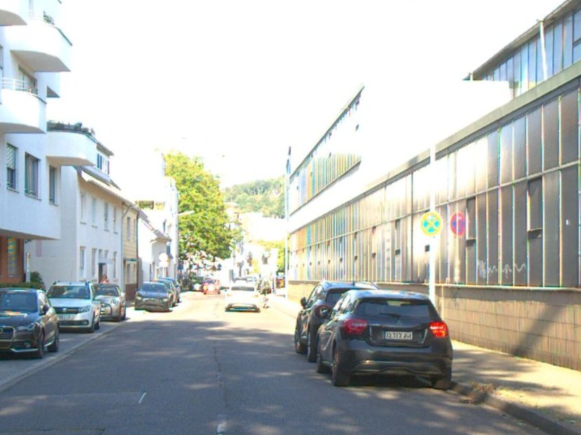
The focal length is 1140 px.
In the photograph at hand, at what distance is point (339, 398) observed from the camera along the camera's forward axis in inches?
601

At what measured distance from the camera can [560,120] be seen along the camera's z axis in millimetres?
19380

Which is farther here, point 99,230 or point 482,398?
point 99,230

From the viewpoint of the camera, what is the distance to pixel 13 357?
23.1 m

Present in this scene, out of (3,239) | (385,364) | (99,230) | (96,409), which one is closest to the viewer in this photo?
(96,409)

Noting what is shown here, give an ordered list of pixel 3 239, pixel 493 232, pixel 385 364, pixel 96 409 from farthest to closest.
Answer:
1. pixel 3 239
2. pixel 493 232
3. pixel 385 364
4. pixel 96 409

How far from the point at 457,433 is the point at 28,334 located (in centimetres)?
1302

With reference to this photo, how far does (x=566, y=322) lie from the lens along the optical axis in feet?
61.1

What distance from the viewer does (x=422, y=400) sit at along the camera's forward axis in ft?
50.6

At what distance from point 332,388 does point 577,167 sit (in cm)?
523

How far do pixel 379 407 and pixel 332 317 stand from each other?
481 cm

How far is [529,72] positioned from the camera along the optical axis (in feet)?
137

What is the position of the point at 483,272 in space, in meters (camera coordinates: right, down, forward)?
(4.15, 1.13, 24.67)

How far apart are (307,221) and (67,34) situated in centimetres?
2708

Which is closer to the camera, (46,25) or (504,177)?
(504,177)

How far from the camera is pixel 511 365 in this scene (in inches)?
759

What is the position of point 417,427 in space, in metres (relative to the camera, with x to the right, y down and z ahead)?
(1.39, 2.20, 12.48)

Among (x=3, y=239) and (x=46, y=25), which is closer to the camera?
(x=46, y=25)

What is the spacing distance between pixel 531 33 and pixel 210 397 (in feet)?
94.4

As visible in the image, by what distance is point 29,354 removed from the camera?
2457 centimetres

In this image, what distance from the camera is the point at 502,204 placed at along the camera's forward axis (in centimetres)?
2329

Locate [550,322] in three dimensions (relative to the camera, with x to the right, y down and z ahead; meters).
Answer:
(4.41, 1.71, 19.58)

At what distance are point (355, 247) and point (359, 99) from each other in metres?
5.63
